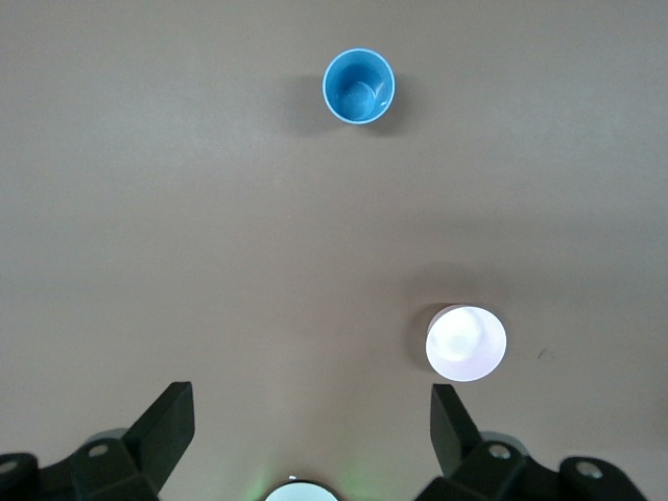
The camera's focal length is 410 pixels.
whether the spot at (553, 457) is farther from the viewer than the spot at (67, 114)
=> Yes
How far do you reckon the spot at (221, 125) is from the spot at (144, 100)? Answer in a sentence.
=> Taking depth into account, the spot at (221, 125) and the spot at (144, 100) are 11.3 cm apart.
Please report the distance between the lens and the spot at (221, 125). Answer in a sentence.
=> In this image, the depth of the spot at (221, 125) is roughly 57.5 cm.
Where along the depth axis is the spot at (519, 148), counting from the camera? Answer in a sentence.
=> The camera is separated from the spot at (519, 148) by 57.8 cm.
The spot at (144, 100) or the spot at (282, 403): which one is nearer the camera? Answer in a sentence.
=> Of the spot at (144, 100) and the spot at (282, 403), the shallower in depth is the spot at (144, 100).
